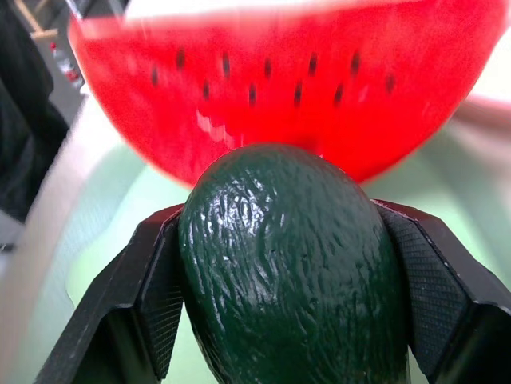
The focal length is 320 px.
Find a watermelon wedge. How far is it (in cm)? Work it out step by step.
Pixel: (352, 82)
Opposite edges: (97, 98), (471, 87)
Size in pixels = √((471 − 97)² + (98 − 87)²) = 374 px
Actual size ≈ 14.5 cm
Distance from the camera = focal length × actual size / size in pixels = 320 × 14.5 / 374 = 12.4 cm
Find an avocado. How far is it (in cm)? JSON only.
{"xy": [293, 300], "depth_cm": 6.0}
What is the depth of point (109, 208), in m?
0.168
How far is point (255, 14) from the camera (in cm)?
10.6
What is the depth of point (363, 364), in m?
0.060
